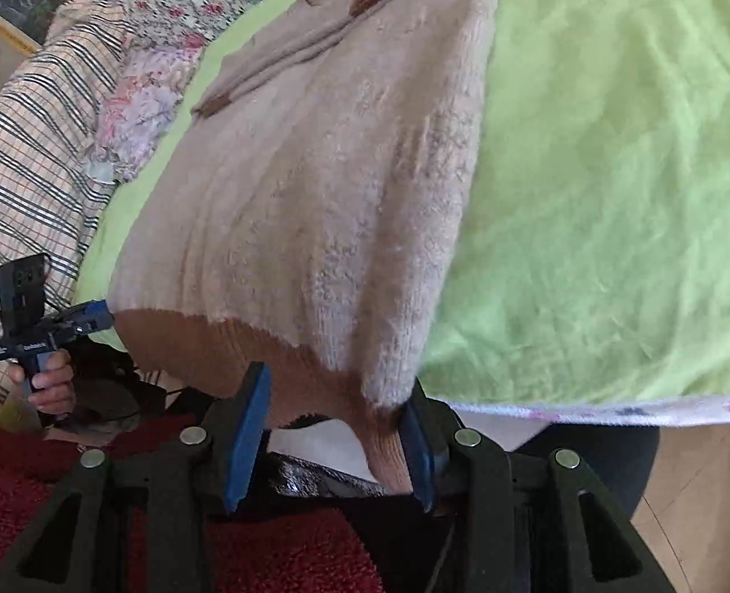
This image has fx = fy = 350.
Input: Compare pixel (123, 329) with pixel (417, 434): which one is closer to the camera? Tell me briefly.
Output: Of pixel (123, 329) and pixel (417, 434), the camera is closer to pixel (417, 434).
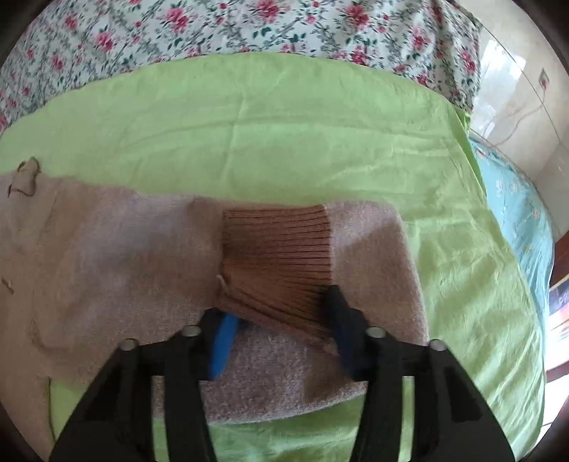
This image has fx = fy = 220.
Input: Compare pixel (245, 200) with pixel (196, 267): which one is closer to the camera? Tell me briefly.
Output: Of pixel (245, 200) and pixel (196, 267), the camera is closer to pixel (196, 267).
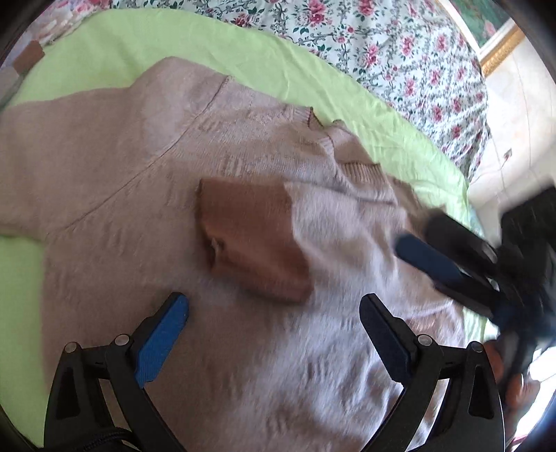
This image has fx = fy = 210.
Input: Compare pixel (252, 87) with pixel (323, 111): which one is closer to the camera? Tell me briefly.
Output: Of pixel (252, 87) and pixel (323, 111), the camera is closer to pixel (252, 87).
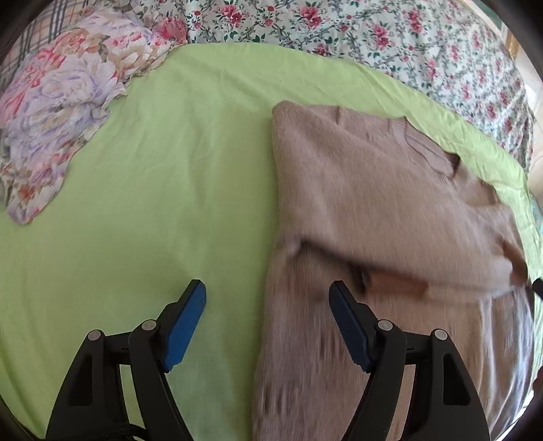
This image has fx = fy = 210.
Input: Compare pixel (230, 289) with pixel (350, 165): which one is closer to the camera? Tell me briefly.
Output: Of pixel (230, 289) and pixel (350, 165), the camera is closer to pixel (230, 289).
